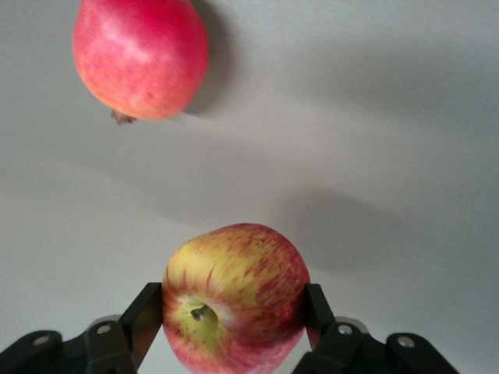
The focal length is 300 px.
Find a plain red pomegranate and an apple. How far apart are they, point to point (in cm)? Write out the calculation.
Plain red pomegranate: at (141, 50), depth ≈ 15.1 cm
Apple: at (235, 282), depth ≈ 12.7 cm
Offset across the image ≈ 12.0 cm
Depth offset = 15.1 - 12.7 = 2.4 cm
Straight-line distance = √(offset across the image² + depth offset²) = √(12.0² + 2.4²) = 12.2 cm
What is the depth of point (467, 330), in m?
0.250
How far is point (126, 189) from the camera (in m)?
0.284
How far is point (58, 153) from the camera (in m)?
0.288
